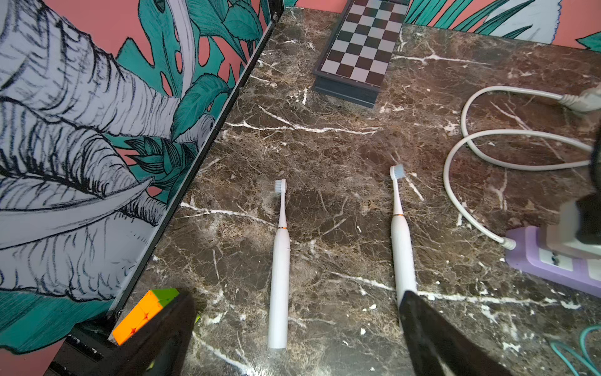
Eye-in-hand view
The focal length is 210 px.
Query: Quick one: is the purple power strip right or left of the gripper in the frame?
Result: Right.
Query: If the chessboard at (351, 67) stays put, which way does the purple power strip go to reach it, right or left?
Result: Left.
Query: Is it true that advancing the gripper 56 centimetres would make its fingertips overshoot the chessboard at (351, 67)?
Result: Yep.
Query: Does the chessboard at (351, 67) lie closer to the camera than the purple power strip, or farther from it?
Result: Farther.
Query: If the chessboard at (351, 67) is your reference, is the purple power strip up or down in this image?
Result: Down.
